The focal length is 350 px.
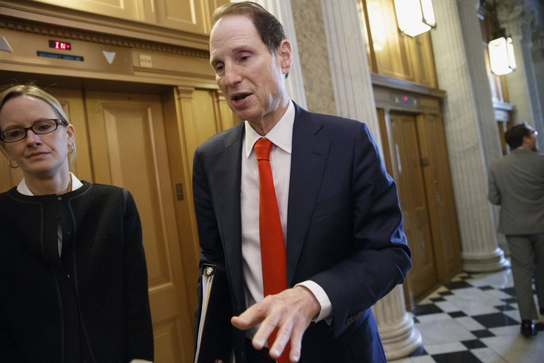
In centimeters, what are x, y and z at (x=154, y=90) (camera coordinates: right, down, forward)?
(-80, -62, 238)

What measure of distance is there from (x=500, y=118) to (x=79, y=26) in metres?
8.00

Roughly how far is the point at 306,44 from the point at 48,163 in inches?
83.0

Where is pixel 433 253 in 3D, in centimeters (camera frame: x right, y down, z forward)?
(228, 102, 495)

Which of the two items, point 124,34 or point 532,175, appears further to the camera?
point 532,175

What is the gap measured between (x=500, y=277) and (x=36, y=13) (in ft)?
19.4

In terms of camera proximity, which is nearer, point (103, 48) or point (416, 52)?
point (103, 48)

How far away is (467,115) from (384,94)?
6.50ft

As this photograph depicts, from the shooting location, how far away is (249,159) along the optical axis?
3.84 ft

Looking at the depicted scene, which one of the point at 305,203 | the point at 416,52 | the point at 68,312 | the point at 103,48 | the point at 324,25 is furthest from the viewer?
the point at 416,52

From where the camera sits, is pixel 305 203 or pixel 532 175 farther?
pixel 532 175

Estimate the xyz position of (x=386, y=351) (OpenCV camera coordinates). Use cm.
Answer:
(98, 145, 297)

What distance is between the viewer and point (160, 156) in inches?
95.2

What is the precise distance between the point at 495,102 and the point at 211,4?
6561mm

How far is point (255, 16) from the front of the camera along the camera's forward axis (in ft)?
3.52

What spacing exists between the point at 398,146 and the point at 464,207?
177 centimetres

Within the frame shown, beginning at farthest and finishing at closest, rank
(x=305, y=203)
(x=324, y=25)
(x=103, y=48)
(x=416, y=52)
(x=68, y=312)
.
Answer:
(x=416, y=52)
(x=324, y=25)
(x=103, y=48)
(x=68, y=312)
(x=305, y=203)

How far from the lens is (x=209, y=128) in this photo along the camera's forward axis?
2.49 metres

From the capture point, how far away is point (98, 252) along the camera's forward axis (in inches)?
50.0

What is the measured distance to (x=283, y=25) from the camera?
2463mm

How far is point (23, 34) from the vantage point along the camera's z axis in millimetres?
1770

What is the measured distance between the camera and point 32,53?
1787 millimetres

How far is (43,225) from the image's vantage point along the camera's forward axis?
122cm
